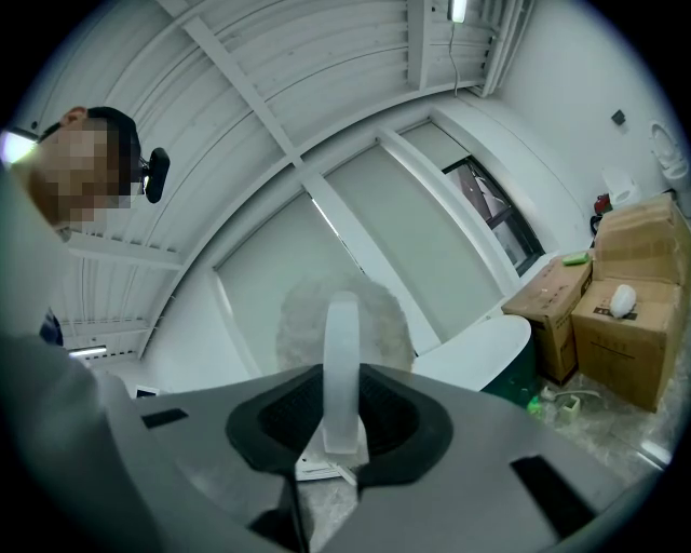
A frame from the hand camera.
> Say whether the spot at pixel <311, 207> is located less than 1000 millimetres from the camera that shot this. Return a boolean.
false
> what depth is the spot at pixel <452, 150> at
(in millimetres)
1334 millimetres
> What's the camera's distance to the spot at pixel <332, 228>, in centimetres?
145.0 centimetres
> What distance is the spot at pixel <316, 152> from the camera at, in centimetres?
136.5 centimetres
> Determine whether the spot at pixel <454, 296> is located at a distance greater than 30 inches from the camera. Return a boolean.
true
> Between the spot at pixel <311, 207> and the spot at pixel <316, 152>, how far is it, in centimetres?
57.3 centimetres
